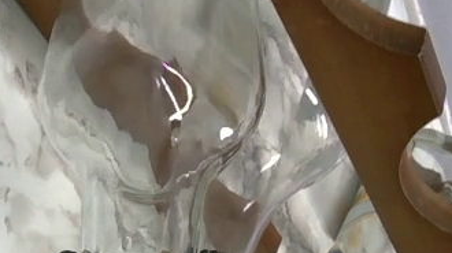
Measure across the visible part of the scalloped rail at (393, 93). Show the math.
Real size ≈ 3.8 cm
Edges: (334, 123), (438, 71)
Apparent size = sqrt((438 - 334)^2 + (123 - 71)^2) = 116 px
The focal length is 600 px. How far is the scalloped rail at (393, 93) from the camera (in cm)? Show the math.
Depth = focal length * real size / apparent size = 600 * 3.8 / 116 = 19.7 cm
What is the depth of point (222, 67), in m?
0.15
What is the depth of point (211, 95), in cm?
14.8
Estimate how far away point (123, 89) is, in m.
0.14
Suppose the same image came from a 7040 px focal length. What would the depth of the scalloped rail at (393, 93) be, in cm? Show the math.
Depth = focal length * real size / apparent size = 7040 * 3.8 / 116 = 230.6 cm
